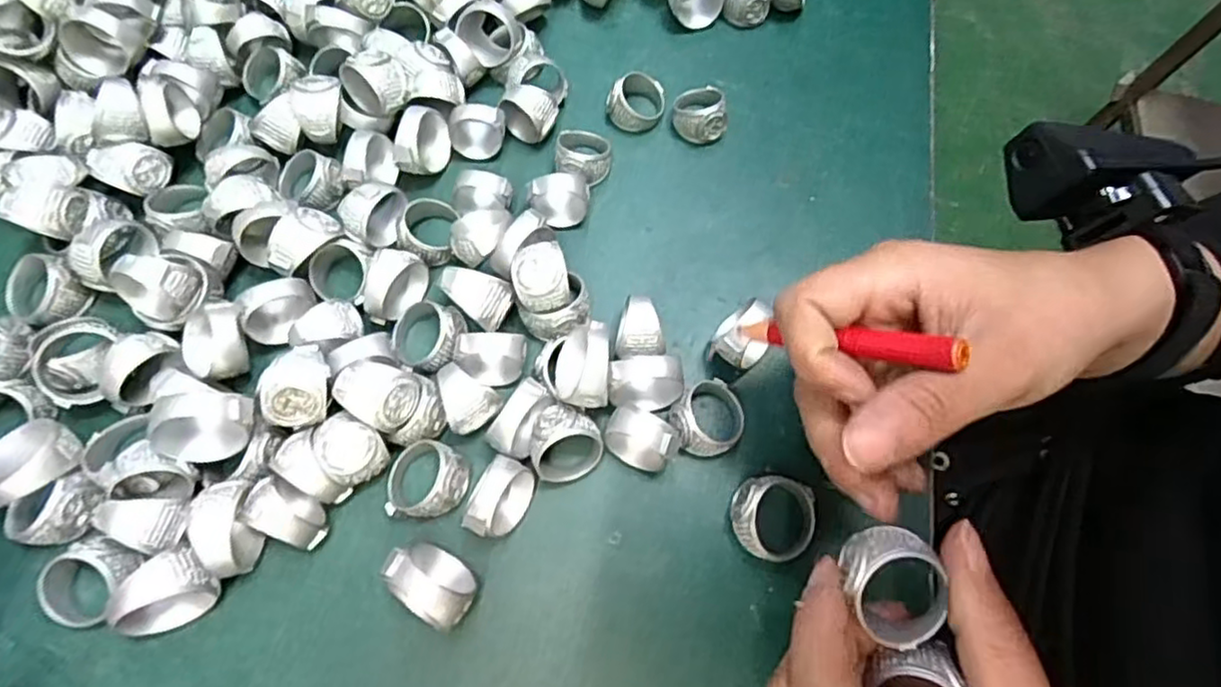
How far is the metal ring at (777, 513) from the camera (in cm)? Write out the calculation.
Opposite edges: (772, 473), (772, 564)
Physical size ≈ 3.1 cm
Size in pixels = 564 - 473 = 91 px
Focal length ≈ 680 px
Depth = focal length · physical size / size in pixels = 680 · 3.1 / 91 = 23.2 cm
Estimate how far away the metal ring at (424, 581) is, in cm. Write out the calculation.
Opposite edges: (390, 555), (469, 610)
Physical size ≈ 3.0 cm
Size in pixels = √((469 - 390)² + (610 - 555)²) = 96 px
Depth = focal length · physical size / size in pixels = 680 · 3.0 / 96 = 21.2 cm
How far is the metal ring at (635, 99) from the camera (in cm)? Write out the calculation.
Opposite edges: (635, 71), (635, 134)
Physical size ≈ 2.8 cm
Size in pixels = 134 - 71 = 63 px
Depth = focal length · physical size / size in pixels = 680 · 2.8 / 63 = 30.2 cm
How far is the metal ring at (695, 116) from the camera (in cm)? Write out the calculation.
Opposite edges: (698, 87), (698, 147)
Physical size ≈ 2.7 cm
Size in pixels = 147 - 87 = 60 px
Depth = focal length · physical size / size in pixels = 680 · 2.7 / 60 = 30.6 cm
